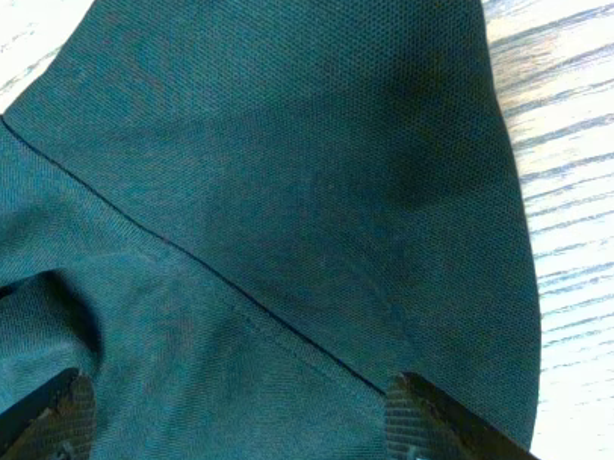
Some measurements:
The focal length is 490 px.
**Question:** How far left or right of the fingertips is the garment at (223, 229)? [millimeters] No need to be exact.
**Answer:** 5 mm left.

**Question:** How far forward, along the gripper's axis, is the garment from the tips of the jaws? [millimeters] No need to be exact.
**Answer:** 63 mm.

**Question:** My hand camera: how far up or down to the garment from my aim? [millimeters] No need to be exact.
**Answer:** 5 mm up.

